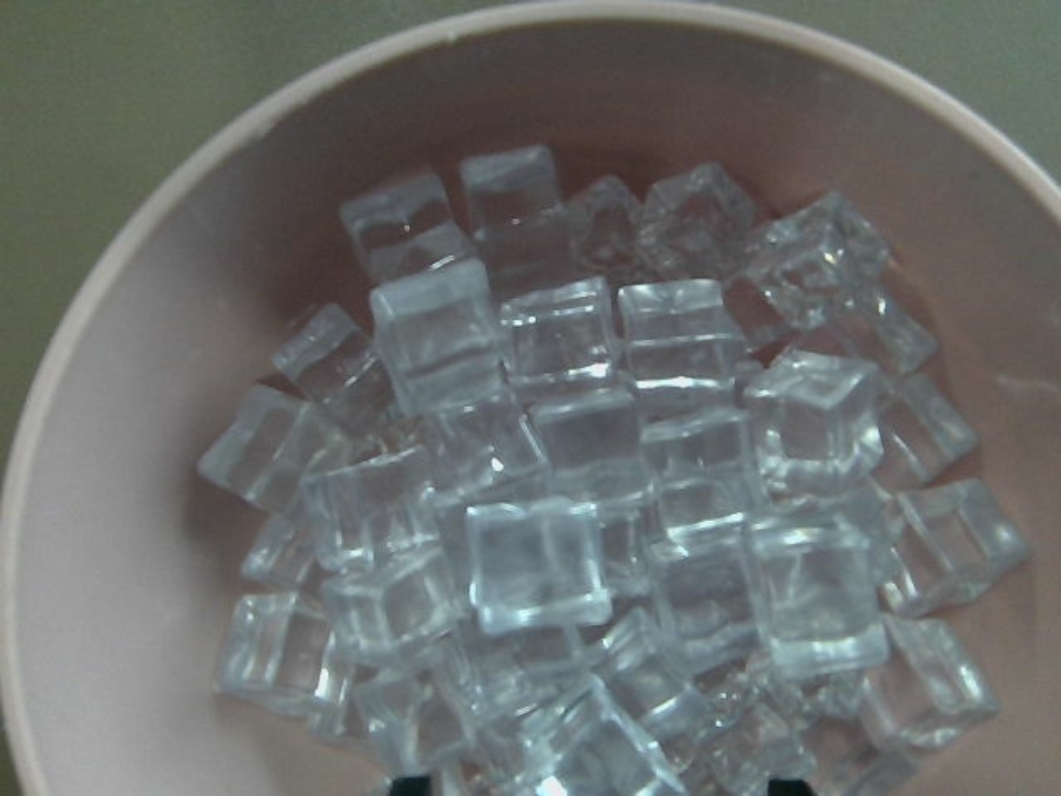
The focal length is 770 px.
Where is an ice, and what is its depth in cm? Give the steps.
Location: (955, 546)
Edges: (896, 559), (1012, 524)
Apparent size = √((1012 - 896)² + (559 - 524)²) = 121 px
Real size ≈ 2.6 cm
Depth = focal length × real size / apparent size = 770 × 2.6 / 121 = 16.5 cm
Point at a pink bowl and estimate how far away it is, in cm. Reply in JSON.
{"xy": [123, 551], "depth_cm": 14.9}
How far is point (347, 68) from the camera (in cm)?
11.7
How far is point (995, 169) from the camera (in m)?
0.121
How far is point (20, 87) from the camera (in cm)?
21.4
